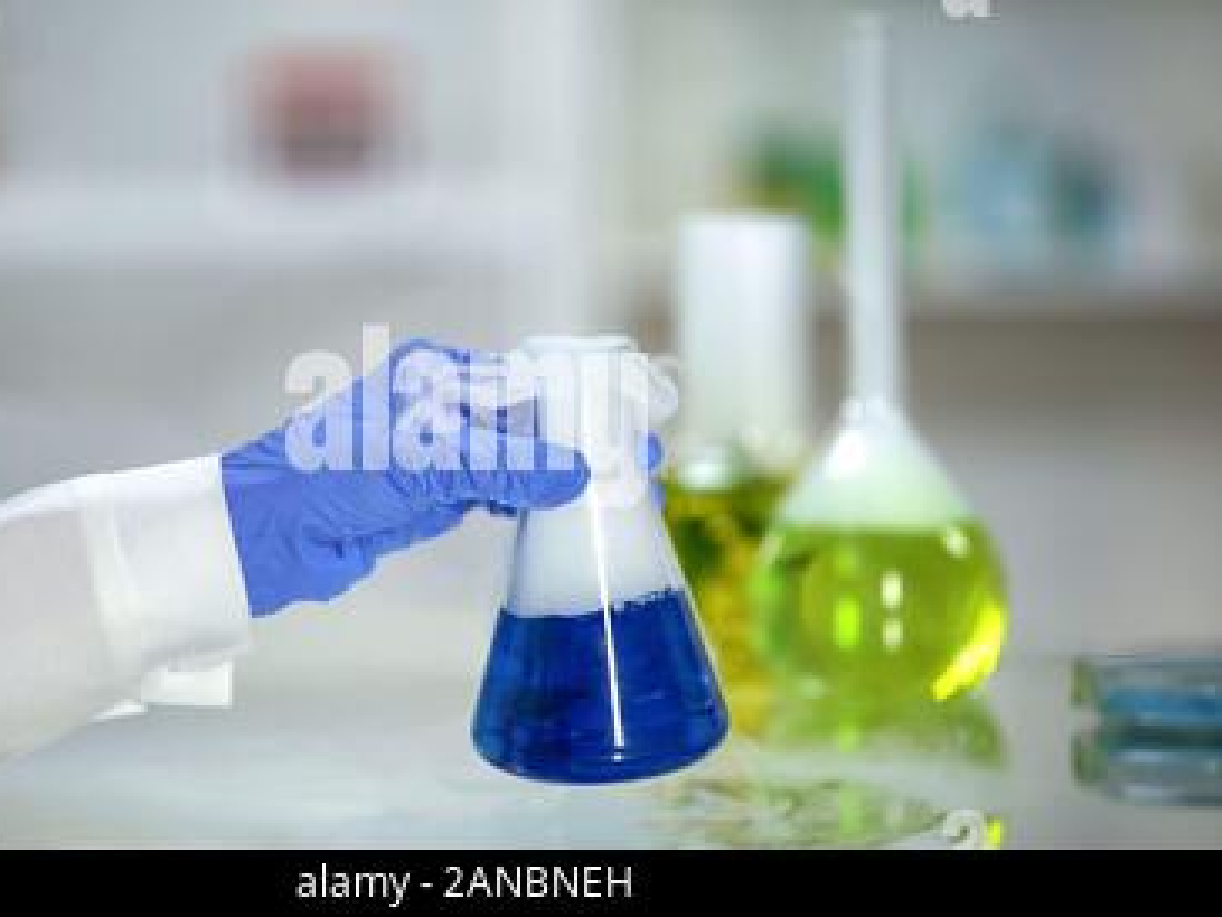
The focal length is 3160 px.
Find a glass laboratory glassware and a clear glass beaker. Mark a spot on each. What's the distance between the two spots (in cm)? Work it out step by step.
Glass laboratory glassware: at (874, 495), depth ~ 118.4 cm
Clear glass beaker: at (599, 599), depth ~ 104.7 cm
Difference in the image plane ~ 11.4 cm
Depth difference = 118.4 - 104.7 = 13.7 cm
Straight-line distance = sqrt(difference in the image plane**2 + depth difference**2) = sqrt(11.4**2 + 13.7**2) = 17.8 cm
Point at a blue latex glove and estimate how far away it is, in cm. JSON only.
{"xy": [381, 492], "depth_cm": 104.3}
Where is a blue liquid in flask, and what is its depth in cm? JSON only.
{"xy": [599, 693], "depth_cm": 103.9}
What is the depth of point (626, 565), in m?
1.05
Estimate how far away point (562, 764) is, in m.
1.04
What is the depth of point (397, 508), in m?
1.05
